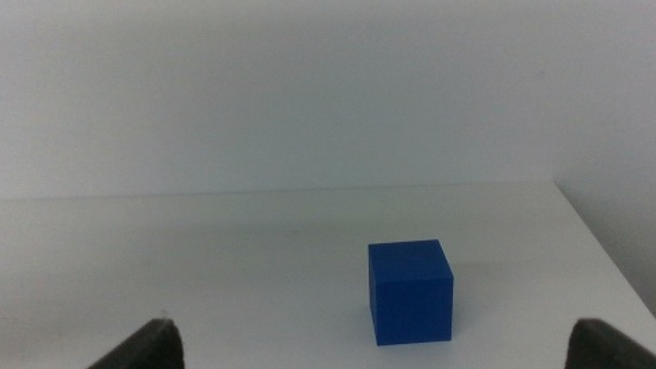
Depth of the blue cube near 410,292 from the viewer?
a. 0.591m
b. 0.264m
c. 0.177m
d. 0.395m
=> d. 0.395m
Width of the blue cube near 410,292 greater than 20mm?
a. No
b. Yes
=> b. Yes
